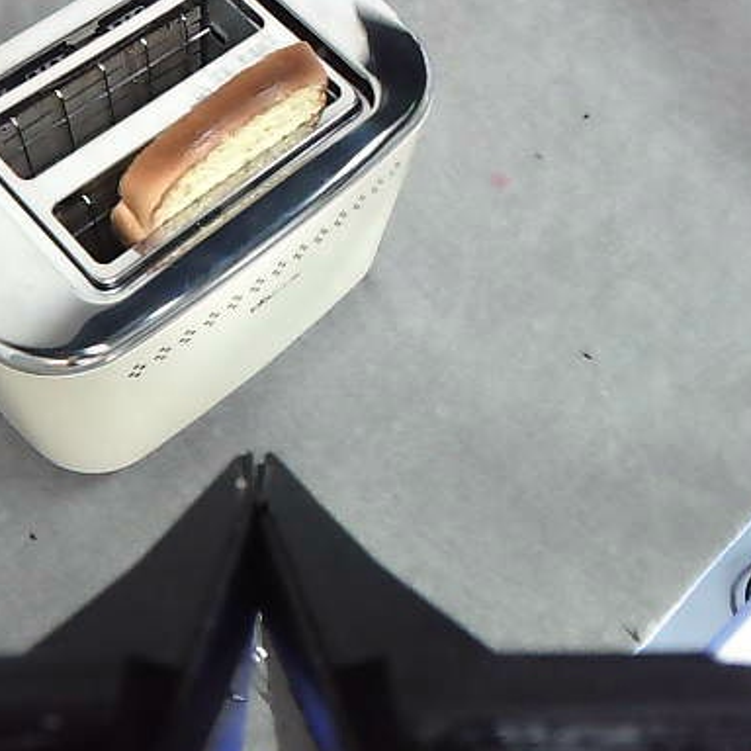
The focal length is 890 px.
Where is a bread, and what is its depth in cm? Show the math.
Pixel: (276, 96)
Endpoints: (113, 208), (321, 66)
Span in the image = sqrt((321 - 113)^2 + (208 - 66)^2) = 252 px
Actual span: about 10.6 cm
Depth = focal length * actual span / span in the image = 890 * 10.6 / 252 = 37.4 cm
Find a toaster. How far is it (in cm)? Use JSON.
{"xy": [104, 343], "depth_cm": 34.6}
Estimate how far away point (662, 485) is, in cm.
52.0
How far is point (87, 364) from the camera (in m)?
0.348
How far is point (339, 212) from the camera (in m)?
0.406
